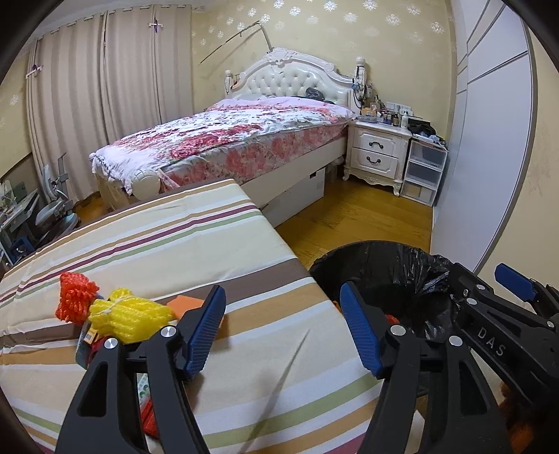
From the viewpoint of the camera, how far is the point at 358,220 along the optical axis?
4.541 feet

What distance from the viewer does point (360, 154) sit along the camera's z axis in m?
1.634

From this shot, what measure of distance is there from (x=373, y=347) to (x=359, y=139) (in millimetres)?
1823

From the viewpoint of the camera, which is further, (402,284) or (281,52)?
(281,52)

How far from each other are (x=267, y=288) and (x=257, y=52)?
2.960m

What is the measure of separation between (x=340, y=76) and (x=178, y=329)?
2307mm

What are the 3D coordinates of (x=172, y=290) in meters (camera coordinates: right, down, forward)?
(-0.114, 0.058, 0.196)

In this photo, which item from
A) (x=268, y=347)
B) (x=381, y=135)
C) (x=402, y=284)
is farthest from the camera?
(x=381, y=135)

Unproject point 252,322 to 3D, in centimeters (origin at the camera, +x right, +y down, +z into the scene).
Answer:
(-2.5, 7.4, 16.9)

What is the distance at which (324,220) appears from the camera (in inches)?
54.59

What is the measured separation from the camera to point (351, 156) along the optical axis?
1698 mm

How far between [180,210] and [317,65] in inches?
87.80

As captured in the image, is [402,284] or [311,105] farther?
[311,105]

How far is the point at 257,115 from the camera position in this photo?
4.338 feet

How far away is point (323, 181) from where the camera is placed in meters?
1.559

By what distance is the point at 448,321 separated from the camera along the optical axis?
24.7 cm

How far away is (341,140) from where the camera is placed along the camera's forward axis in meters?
1.592

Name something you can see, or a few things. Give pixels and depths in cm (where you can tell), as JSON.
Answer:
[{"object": "orange-red foam net", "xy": [75, 297]}, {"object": "striped counter", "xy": [157, 244], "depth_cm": 25.5}, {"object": "yellow foam net", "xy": [129, 318]}]
